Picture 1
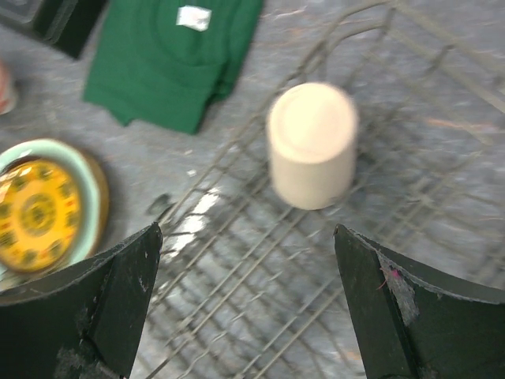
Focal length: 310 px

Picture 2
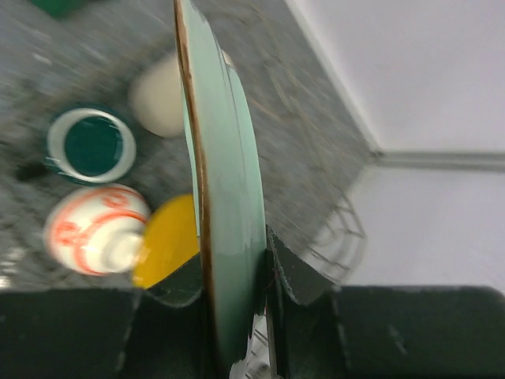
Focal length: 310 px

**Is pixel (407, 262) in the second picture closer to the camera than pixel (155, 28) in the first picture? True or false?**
false

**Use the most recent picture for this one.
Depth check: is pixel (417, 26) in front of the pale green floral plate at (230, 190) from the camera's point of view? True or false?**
false

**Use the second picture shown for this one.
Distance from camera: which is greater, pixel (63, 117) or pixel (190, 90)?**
pixel (63, 117)

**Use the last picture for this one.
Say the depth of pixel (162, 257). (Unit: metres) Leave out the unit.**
0.356

